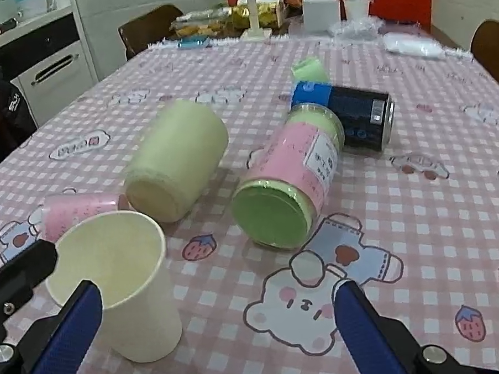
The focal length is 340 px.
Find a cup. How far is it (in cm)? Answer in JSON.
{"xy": [176, 160], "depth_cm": 29.1}
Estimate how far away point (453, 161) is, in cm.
32.5
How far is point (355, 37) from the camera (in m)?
0.697
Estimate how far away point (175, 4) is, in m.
1.261
